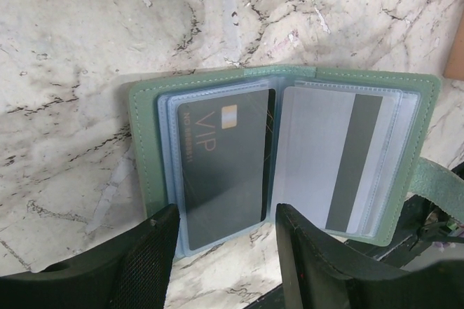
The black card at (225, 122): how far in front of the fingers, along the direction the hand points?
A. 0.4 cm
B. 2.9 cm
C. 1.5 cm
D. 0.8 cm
B
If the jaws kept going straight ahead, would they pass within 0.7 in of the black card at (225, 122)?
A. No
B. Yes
A
